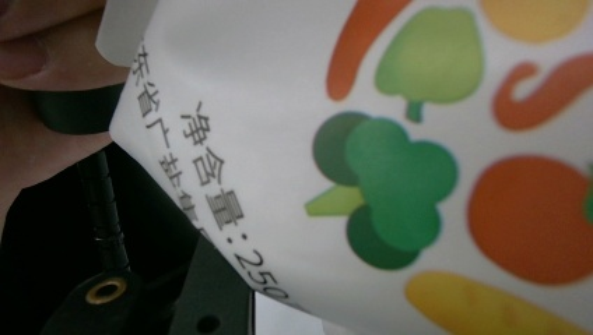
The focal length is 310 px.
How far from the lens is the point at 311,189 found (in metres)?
0.06

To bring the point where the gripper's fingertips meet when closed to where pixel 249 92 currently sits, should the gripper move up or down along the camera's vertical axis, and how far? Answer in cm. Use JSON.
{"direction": "up", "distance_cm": 2.2}

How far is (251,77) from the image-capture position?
2.57 inches

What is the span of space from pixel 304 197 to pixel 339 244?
1.2cm

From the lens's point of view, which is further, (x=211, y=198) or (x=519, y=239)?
(x=211, y=198)

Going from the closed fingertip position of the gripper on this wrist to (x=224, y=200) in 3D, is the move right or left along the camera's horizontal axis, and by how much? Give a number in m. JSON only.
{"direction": "left", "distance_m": 0.025}

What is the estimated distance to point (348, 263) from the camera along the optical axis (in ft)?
0.20

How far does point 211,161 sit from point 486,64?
5.6 centimetres

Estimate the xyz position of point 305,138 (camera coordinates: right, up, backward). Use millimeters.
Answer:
(2, 6, -61)

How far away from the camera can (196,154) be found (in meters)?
0.07

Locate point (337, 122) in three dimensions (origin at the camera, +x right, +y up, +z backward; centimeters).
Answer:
(0.8, 0.9, -5.8)

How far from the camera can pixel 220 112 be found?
69 millimetres

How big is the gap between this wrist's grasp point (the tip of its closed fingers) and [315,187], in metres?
0.05

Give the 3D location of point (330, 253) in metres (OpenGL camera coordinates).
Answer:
(0.007, -0.018, -0.062)

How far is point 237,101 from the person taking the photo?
0.07m

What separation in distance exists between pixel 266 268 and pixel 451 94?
0.05m

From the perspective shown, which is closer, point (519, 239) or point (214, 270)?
point (519, 239)

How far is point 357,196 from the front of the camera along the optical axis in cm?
5.9

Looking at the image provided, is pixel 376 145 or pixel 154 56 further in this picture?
pixel 154 56

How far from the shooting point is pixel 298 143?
6.2 centimetres

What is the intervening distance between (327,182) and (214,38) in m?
0.04

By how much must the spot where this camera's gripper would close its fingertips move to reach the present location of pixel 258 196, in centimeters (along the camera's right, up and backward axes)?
(-1.7, 0.0, 4.6)

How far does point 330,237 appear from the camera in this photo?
0.203 feet

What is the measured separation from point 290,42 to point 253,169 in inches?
1.08

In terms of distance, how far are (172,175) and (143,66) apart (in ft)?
0.10
